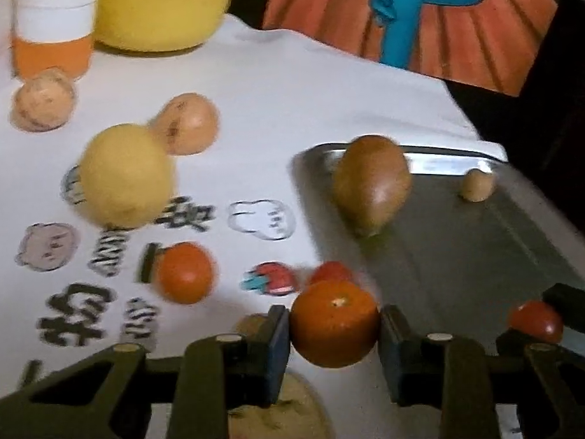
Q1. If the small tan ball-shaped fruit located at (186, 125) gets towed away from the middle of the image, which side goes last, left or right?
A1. Right

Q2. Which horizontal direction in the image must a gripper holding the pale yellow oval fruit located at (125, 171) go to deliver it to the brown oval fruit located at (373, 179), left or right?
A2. Right

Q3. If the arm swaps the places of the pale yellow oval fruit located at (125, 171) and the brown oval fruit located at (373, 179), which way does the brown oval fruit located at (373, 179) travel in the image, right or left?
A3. Left

